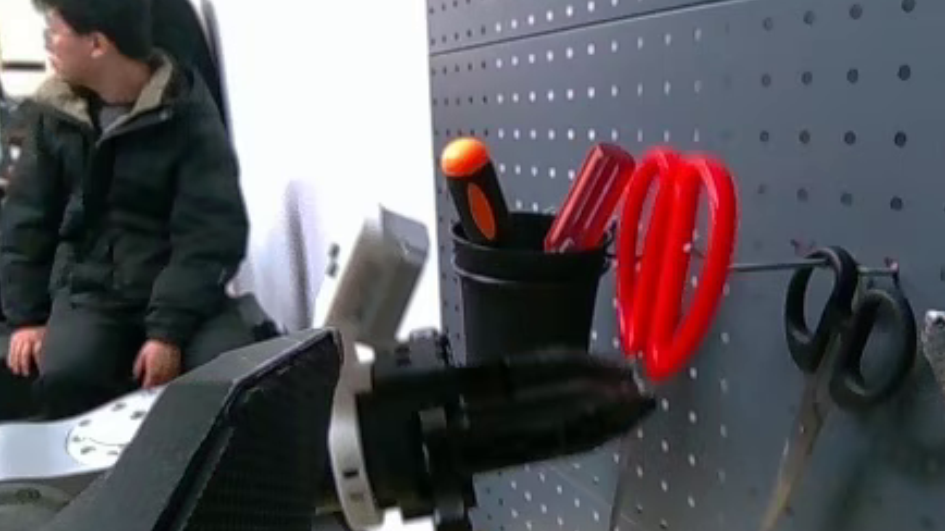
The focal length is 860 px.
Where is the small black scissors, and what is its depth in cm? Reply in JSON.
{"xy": [826, 351], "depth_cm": 32.8}
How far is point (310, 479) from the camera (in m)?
0.090
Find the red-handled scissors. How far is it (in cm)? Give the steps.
Location: (658, 336)
Endpoints: (653, 377), (690, 156)
Apparent size = √((690 - 653)² + (377 - 156)²) = 224 px
True size ≈ 7.6 cm
Distance = focal length · true size / apparent size = 860 · 7.6 / 224 = 29.2 cm
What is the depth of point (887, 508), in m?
0.344
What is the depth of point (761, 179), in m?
0.381
